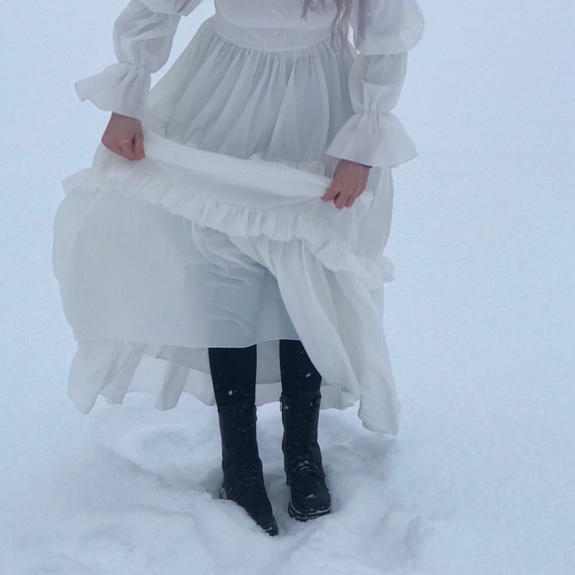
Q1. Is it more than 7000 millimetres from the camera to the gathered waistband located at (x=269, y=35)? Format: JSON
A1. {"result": false}

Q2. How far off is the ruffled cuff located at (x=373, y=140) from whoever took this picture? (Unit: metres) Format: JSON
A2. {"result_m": 3.225}

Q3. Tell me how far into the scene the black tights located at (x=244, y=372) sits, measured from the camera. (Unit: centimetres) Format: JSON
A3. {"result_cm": 341.5}

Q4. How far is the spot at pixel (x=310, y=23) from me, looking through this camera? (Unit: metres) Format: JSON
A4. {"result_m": 3.246}

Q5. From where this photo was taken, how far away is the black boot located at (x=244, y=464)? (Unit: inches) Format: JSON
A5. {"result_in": 135.9}

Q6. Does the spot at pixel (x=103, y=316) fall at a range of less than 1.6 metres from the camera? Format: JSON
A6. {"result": false}

